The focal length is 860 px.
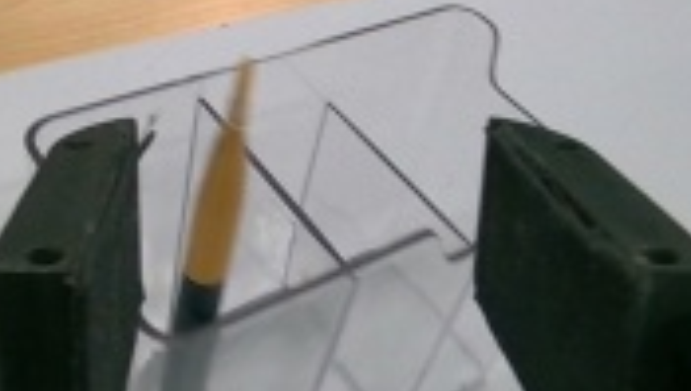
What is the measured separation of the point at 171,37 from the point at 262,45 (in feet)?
0.13

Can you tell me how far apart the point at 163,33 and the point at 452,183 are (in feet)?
0.66

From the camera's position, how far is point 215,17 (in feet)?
1.37

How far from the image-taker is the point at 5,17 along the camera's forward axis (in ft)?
1.26

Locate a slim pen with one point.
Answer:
[215,238]

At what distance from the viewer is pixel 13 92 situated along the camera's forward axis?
0.32 metres

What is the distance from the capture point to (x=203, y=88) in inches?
7.63

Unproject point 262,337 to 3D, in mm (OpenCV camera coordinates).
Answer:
(-16, 26, 158)

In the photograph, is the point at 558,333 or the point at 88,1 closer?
the point at 558,333

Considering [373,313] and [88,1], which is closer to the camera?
[373,313]

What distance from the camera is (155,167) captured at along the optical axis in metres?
0.20

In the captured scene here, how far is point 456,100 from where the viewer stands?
24.3cm

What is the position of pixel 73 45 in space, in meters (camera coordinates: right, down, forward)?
(-0.126, -0.069, 0.380)

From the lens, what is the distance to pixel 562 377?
3.48 inches

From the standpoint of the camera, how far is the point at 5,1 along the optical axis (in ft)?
1.28

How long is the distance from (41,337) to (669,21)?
0.45 meters

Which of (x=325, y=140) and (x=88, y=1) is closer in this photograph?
(x=325, y=140)

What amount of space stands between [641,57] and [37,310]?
1.344 feet
